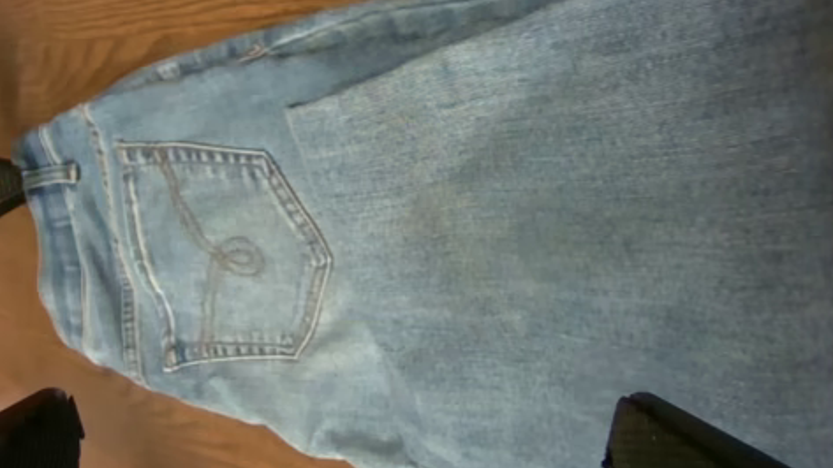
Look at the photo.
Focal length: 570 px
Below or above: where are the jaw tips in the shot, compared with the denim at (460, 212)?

below

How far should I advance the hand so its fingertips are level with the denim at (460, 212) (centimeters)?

roughly 13.7 cm

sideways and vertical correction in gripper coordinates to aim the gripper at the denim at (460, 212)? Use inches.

right 1.8 in, down 0.9 in

